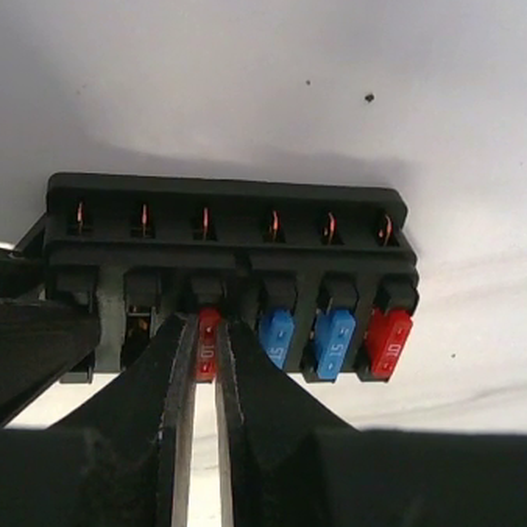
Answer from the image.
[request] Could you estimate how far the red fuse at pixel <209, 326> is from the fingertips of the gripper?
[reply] 0.6 cm
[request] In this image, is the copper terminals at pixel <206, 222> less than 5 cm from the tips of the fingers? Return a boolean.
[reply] true
